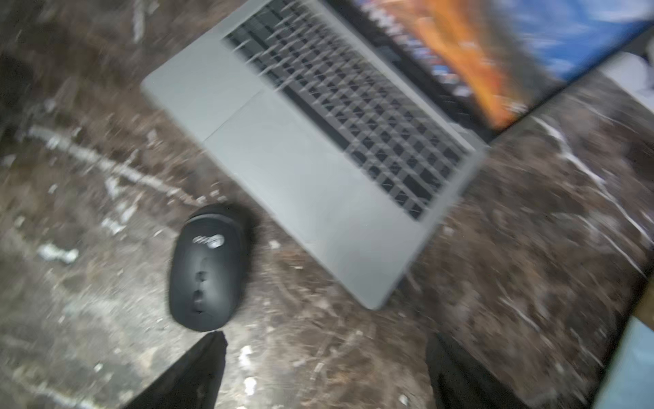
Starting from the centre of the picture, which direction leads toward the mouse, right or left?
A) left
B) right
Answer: A
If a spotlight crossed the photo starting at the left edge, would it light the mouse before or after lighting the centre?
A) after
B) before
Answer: B
